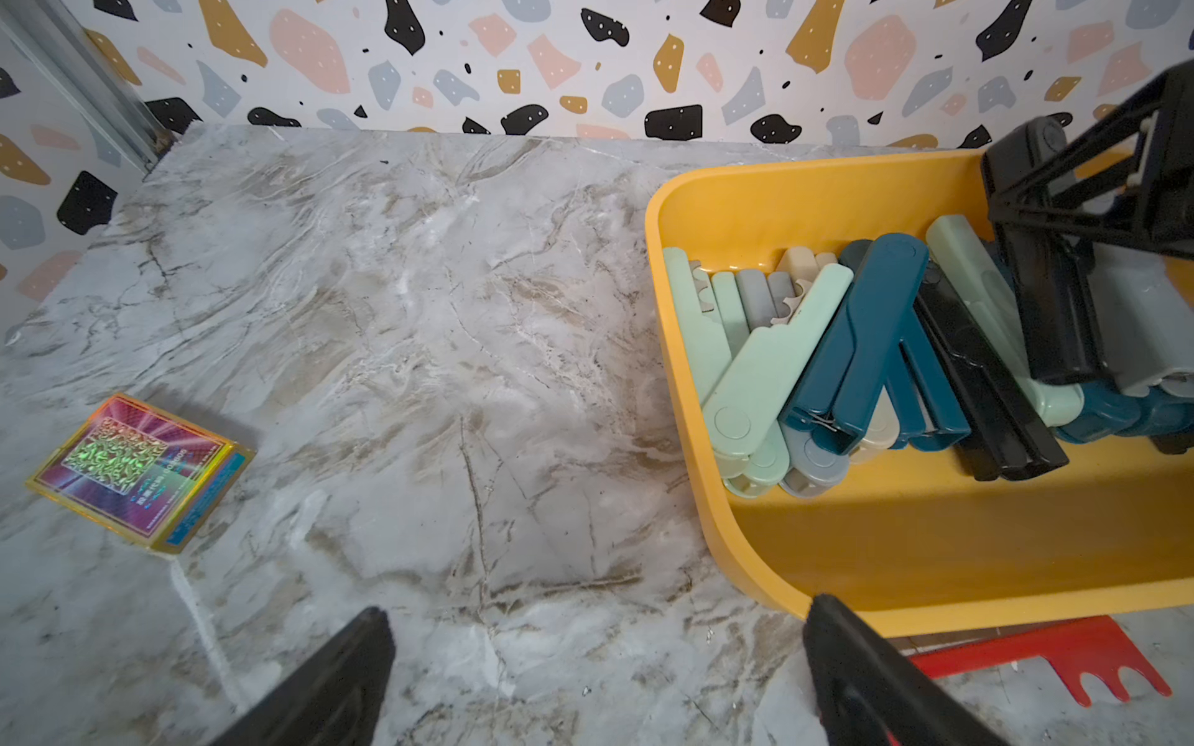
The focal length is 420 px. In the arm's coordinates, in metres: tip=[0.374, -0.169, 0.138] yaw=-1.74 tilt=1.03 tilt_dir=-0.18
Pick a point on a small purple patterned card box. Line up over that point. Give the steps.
Small purple patterned card box: at (138, 471)
Spot straight below the gripper: (583, 647)
Gap right in the image ≈ -0.242 m
Gap up in the image ≈ 0.076 m
Image right, in the arm's axes = (cos(yaw), sin(yaw)) = (cos(-1.74), sin(-1.74)) = (-0.168, -0.986)
Image up, in the arm's axes = (-sin(yaw), cos(yaw)) = (0.986, -0.168)
Move = gap right × image right + gap up × image up = -0.242 × (-0.168, -0.986) + 0.076 × (0.986, -0.168) = (0.116, 0.226) m
Target = tip + move = (0.374, -0.169) + (0.116, 0.226) = (0.490, 0.057) m
Length of the move = √(0.116² + 0.226²) = 0.254 m
Lined up before moving (within 0.02 m)? 0.254 ≥ 0.02, so no
